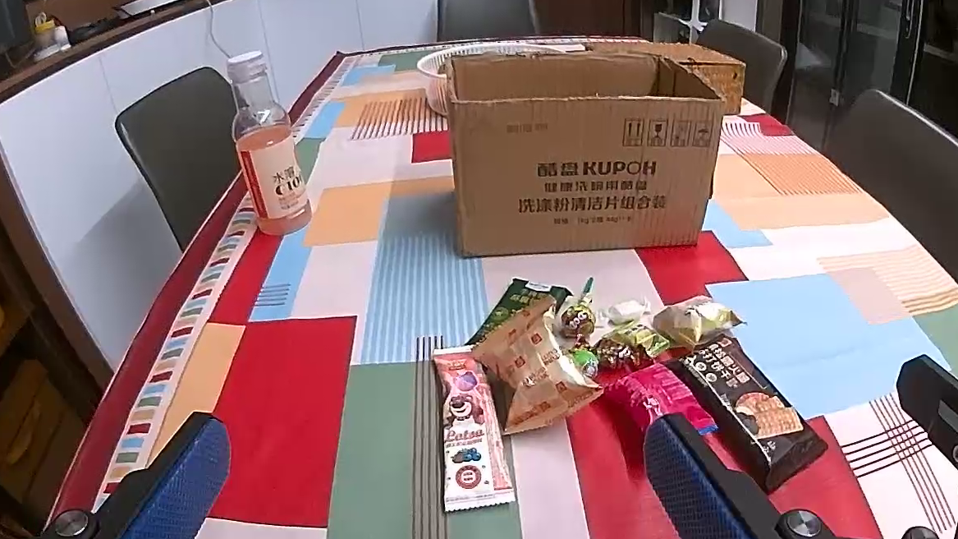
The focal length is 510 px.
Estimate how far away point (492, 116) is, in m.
0.372
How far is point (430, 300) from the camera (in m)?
0.420
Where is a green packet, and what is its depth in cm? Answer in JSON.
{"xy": [522, 287], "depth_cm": 40.1}
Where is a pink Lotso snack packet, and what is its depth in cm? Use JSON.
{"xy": [476, 476], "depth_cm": 27.4}
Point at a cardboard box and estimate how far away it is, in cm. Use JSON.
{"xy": [572, 150], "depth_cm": 38.7}
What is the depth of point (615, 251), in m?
0.448
